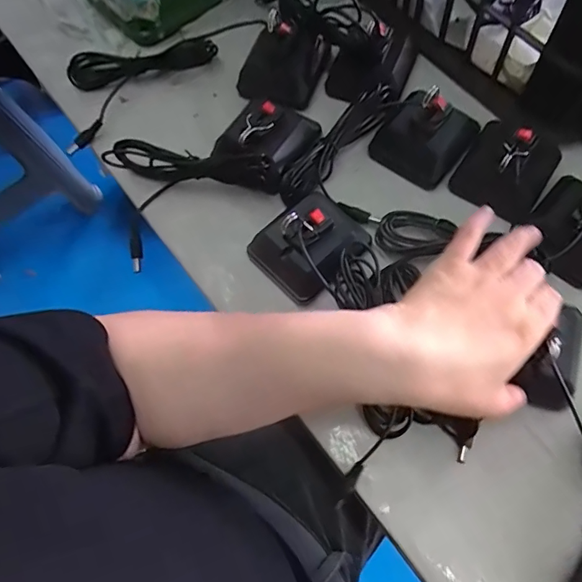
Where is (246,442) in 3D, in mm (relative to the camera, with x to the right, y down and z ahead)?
(-41, 142, 434)

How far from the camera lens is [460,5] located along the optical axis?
421mm

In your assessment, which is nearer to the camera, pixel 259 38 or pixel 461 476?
pixel 461 476

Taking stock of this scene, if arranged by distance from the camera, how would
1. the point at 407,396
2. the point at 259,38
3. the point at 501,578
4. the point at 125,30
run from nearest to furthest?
the point at 407,396 → the point at 501,578 → the point at 259,38 → the point at 125,30

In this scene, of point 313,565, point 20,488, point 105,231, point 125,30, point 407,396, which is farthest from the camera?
point 105,231

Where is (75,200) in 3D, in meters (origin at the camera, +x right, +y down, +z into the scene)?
(-0.570, -0.239, 1.291)

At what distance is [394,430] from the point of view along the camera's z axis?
0.303 m

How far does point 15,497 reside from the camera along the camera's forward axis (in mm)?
184

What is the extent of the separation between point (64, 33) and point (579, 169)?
52.5 centimetres

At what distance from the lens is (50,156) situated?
3.803 feet

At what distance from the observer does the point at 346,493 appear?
11.70 inches

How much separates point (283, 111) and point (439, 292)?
219mm

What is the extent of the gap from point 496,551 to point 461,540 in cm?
2.3

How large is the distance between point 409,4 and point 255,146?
21.9 centimetres

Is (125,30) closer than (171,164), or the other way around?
(171,164)

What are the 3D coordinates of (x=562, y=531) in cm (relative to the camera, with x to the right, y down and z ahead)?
(17.3, 15.3, 27.9)

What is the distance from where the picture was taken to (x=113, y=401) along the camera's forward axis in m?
0.265

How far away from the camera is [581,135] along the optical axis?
0.395 metres

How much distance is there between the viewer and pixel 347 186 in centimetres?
40.3

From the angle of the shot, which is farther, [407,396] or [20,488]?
[407,396]

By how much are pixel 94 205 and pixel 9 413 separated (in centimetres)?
121.3

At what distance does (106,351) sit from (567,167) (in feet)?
1.258

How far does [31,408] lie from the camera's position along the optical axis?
0.720 ft
